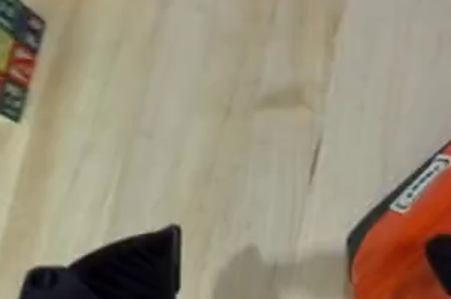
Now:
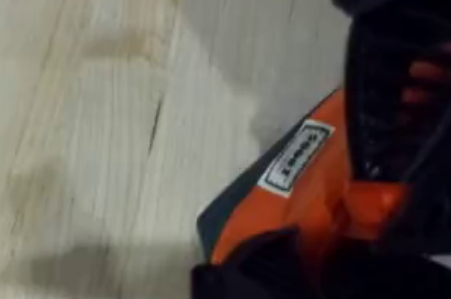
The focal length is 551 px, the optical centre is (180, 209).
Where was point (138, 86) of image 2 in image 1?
[300, 132]
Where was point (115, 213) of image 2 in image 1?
[281, 236]
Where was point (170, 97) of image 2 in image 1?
[327, 139]
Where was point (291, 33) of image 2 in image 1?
[438, 75]
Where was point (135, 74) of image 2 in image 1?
[298, 122]
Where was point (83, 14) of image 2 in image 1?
[256, 76]
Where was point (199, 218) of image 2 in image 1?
[350, 241]
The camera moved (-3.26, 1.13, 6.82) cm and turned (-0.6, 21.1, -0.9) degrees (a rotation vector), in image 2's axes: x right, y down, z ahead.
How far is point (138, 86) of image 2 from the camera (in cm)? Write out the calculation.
Match in image 1: (300, 132)
Lens distortion: small
Without the rotation = (300, 132) rotated by (0.6, -21.1, 0.9) degrees = (96, 127)
Parallax in x = 96 - 138 = -42 px
Pixels from centre = 96 - 180 = -84 px
Depth = (focal length * move right - pixels from centre * move ahead) / parallax = (551 * (-3.26) - (-84) * 6.82) / (-42) = (-1796.26 - (-572.88)) / (-42) = -1223.38 / (-42) = 29.1 cm
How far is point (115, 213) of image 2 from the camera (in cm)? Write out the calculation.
Match in image 1: (281, 236)
Lens distortion: small
Without the rotation = (281, 236) rotated by (0.6, -21.1, 0.9) degrees = (75, 230)
Parallax in x = 75 - 115 = -40 px
Pixels from centre = 75 - 180 = -105 px
Depth = (focal length * move right - pixels from centre * move ahead) / parallax = (551 * (-3.26) - (-105) * 6.82) / (-40) = (-1796.26 - (-716.1)) / (-40) = -1080.16 / (-40) = 27.0 cm
